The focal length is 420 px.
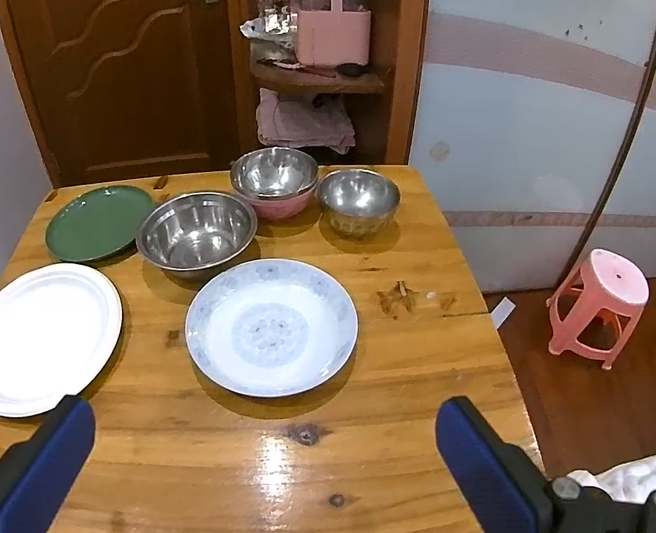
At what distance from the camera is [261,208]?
0.53 metres

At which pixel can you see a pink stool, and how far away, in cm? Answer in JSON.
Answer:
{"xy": [600, 304], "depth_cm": 107.7}

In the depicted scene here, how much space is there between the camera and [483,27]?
0.75 meters

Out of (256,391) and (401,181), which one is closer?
(256,391)

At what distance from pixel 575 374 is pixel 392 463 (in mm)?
1175

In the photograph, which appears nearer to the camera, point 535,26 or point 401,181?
point 401,181

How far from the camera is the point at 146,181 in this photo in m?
0.65

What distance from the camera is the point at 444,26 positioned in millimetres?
746

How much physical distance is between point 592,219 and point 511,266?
0.35 metres

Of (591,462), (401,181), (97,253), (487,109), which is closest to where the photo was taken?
(97,253)

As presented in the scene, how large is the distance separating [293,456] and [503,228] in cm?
106.6

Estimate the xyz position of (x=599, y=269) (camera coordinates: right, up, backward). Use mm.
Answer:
(862, -2, -1104)

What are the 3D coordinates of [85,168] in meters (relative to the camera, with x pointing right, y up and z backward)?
(-1.014, 0.428, -1.511)

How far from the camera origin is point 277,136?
3.752 ft

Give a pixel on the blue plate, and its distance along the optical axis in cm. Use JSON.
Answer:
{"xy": [271, 328], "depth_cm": 44.3}

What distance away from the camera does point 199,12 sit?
3.843 ft

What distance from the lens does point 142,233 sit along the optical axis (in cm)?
48.2

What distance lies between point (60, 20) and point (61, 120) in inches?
16.79

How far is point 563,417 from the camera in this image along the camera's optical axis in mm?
1090
